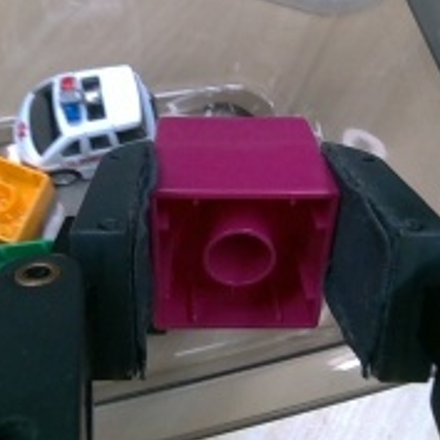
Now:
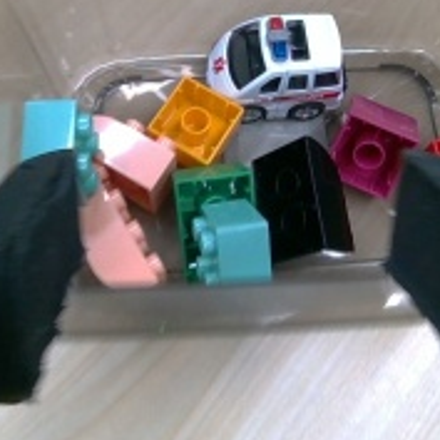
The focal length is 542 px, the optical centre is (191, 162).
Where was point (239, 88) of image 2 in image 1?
[41, 154]
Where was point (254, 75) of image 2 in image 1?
[52, 141]
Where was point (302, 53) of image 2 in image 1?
[98, 112]
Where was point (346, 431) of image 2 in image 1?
out of view
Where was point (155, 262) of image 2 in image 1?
out of view
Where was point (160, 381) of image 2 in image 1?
out of view
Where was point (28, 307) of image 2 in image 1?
on the gripper
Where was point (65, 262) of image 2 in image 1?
on the gripper
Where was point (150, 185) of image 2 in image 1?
out of view
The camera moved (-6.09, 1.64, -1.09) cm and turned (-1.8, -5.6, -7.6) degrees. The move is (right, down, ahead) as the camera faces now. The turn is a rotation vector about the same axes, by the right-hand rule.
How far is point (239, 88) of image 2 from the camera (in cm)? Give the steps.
Same point in image 1: (41, 154)
Lens distortion: small
Corrected for the turn = (41, 154) rotated by (1.8, 5.6, 7.6) degrees = (100, 121)
Parallax in x = 100 − 239 = -139 px
Pixels from centre = 100 − 191 = -91 px
Depth = (focal length × move right − pixels from centre × move ahead) ÷ parallax = (542 × (-6.09) − (-91) × (-1.09)) ÷ (-139) = (-3300.78 − 99.19) ÷ (-139) = -3399.97 ÷ (-139) = 24.5 cm
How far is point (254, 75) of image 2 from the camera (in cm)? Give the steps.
Same point in image 1: (52, 141)
Lens distortion: small
Corrected for the turn = (52, 141) rotated by (1.8, 5.6, 7.6) degrees = (112, 110)
Parallax in x = 112 − 254 = -142 px
Pixels from centre = 112 − 191 = -79 px
Depth = (focal length × move right − pixels from centre × move ahead) ÷ parallax = (542 × (-6.09) − (-79) × (-1.09)) ÷ (-142) = (-3300.78 − 86.11) ÷ (-142) = -3386.89 ÷ (-142) = 23.9 cm
